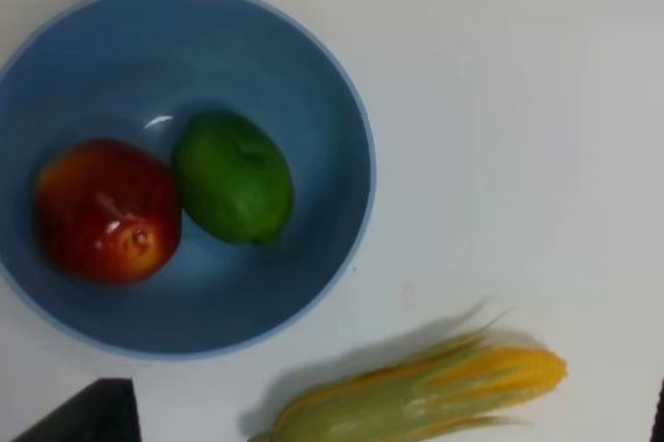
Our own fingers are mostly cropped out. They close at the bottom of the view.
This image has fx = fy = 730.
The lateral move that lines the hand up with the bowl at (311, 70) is 1.3 in to the left.
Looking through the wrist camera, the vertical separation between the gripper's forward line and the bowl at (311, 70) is 0.4 in up.
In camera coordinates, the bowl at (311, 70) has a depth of 16.0 in.
